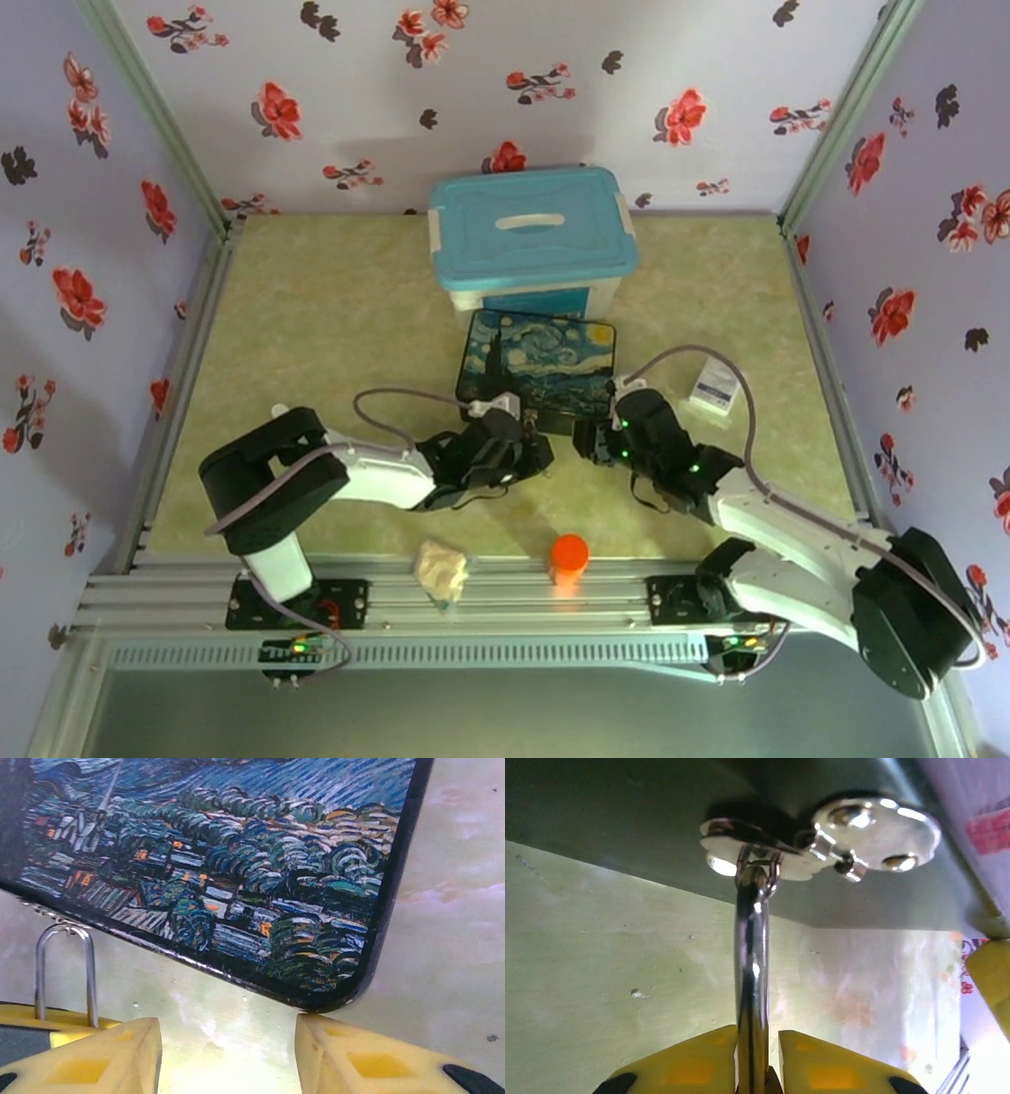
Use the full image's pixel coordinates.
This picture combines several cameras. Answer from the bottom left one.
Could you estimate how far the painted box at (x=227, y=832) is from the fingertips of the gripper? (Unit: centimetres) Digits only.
5.8
